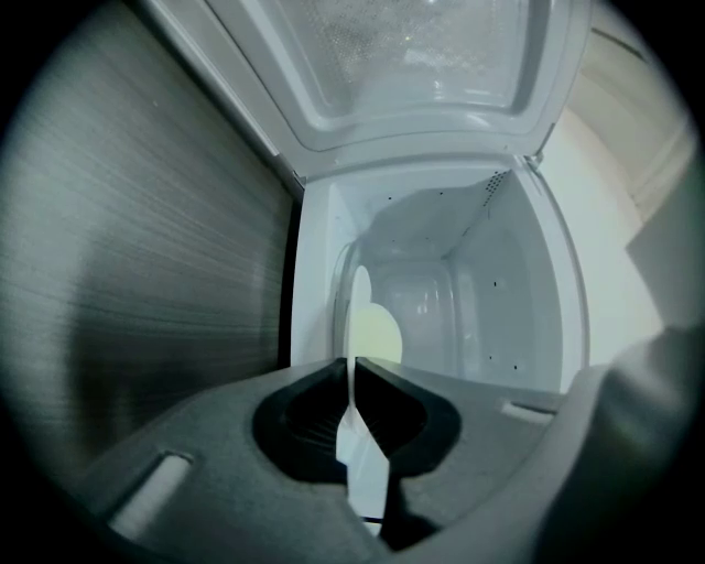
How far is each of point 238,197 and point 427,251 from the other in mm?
340

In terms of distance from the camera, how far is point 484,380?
21.5 cm

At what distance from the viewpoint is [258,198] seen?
0.111 meters

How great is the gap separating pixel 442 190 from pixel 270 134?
17.0 centimetres

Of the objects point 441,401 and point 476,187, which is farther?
point 476,187

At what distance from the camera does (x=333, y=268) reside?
134 millimetres

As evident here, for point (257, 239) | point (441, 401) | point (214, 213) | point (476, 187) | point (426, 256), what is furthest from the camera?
point (426, 256)

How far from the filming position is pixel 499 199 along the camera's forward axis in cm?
13.5

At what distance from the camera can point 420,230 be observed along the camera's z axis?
0.874ft

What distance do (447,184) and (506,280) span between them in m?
0.138

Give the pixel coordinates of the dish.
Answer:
(370, 332)

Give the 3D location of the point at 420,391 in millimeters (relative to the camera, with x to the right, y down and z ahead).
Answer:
(30, 51, 64)

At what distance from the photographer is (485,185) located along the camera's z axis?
0.435 feet

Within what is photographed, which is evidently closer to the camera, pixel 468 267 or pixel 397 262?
pixel 468 267

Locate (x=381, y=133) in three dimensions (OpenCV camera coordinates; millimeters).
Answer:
(22, -114, 104)

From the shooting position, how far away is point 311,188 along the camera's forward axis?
0.477 feet

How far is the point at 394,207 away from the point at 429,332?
0.929 ft

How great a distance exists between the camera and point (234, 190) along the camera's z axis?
0.090 meters
